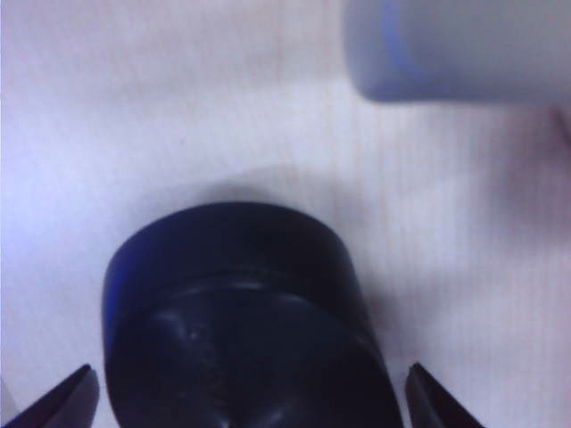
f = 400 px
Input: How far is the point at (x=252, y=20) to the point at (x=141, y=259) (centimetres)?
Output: 5.6 cm.
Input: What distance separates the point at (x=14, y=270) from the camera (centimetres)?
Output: 10.7 cm.
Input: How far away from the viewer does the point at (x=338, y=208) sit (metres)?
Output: 0.100 m.
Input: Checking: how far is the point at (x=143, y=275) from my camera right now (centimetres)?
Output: 8.2 cm.
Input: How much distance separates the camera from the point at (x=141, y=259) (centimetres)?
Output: 8.6 cm.
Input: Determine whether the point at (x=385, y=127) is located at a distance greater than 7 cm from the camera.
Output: Yes.
